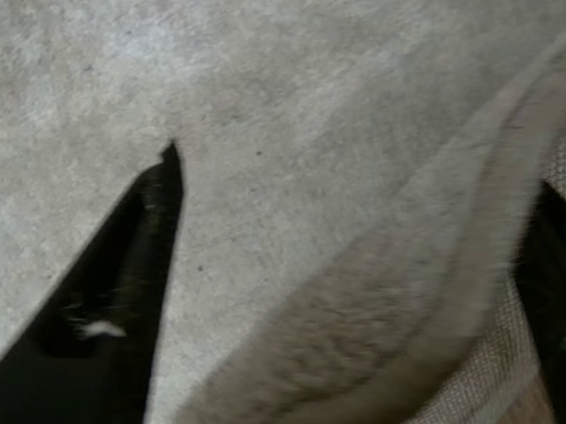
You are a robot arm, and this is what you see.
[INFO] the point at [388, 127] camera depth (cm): 32
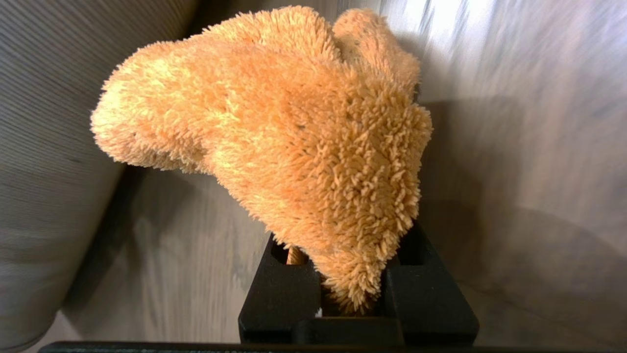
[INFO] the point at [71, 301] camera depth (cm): 36
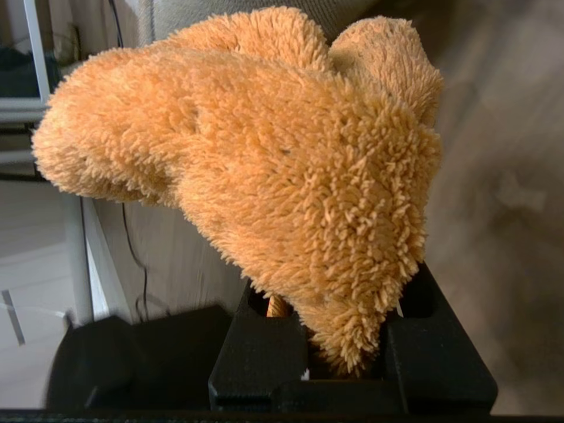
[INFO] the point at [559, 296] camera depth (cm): 17
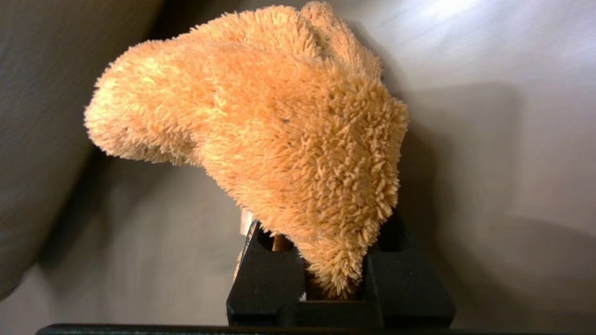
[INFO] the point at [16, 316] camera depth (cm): 36
